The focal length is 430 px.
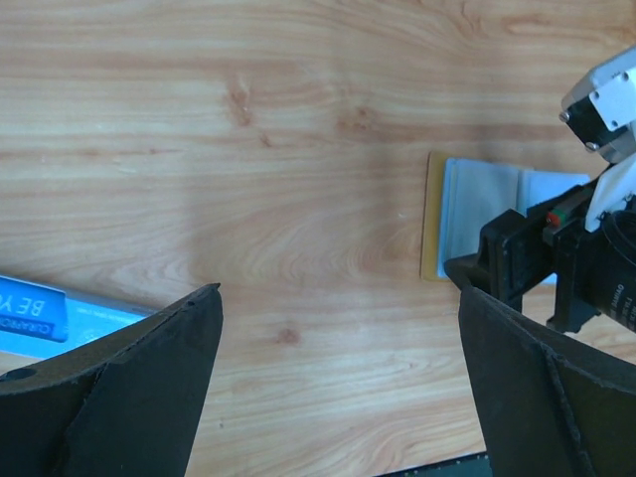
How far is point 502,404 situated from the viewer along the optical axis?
0.105 metres

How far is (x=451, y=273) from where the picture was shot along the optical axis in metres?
0.311

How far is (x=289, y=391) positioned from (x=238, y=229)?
0.122m

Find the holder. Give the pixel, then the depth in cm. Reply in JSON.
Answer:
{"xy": [471, 214], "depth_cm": 33.6}

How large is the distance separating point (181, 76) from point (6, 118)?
0.360 ft

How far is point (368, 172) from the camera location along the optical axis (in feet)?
1.080

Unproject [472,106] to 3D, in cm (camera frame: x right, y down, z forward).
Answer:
(12.9, -11.0, 35.1)

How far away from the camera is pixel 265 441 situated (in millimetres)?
306

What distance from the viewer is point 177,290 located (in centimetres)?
29.7

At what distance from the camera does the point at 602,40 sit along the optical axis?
383mm

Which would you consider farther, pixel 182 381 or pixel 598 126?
pixel 598 126

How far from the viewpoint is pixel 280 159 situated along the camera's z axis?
0.315 metres

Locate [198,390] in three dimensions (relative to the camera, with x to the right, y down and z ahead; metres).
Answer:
(-0.034, 0.043, 0.124)

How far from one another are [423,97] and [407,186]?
73 millimetres

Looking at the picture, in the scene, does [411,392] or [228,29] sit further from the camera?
[411,392]

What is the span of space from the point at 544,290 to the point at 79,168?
0.370 meters

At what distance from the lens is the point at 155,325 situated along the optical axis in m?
0.104
